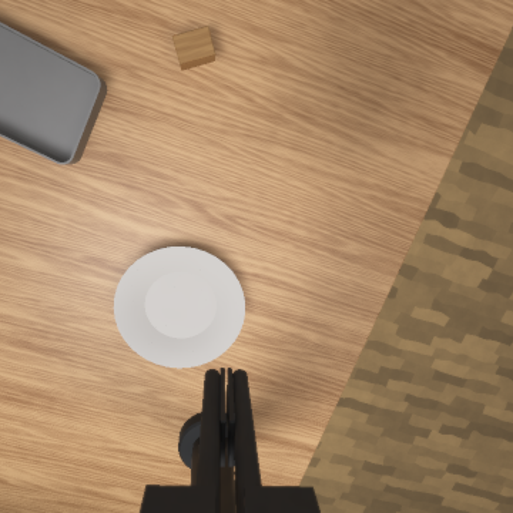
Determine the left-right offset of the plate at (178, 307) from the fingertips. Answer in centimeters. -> 5.3 cm left
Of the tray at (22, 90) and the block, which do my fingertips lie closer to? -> the block
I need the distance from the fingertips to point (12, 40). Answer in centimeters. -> 40.9 cm
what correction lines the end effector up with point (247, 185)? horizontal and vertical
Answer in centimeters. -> 2.9 cm right / 6.0 cm up
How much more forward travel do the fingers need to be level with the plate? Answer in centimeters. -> 30.0 cm
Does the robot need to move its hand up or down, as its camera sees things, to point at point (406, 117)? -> up
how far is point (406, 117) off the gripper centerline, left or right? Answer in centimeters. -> 20.5 cm right
